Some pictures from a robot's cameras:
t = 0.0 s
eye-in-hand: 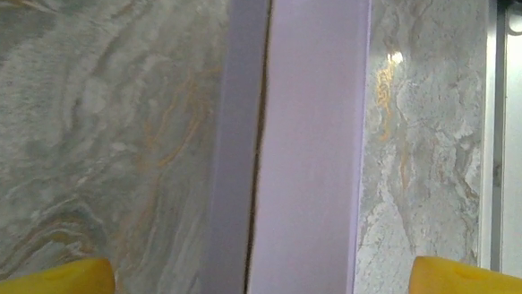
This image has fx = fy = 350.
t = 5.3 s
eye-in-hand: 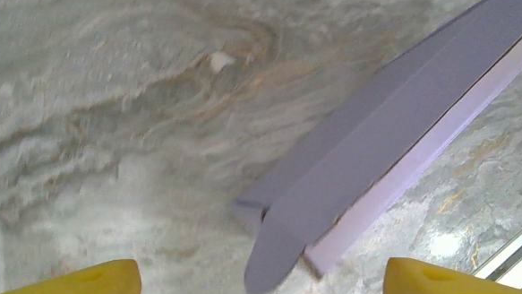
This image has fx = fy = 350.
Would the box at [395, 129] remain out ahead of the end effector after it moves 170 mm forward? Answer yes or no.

No

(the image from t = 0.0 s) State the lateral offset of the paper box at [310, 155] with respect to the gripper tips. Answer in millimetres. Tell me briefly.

It comes to 14 mm right.

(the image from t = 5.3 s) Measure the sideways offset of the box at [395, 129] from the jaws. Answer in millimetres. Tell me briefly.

Maybe 67 mm right.

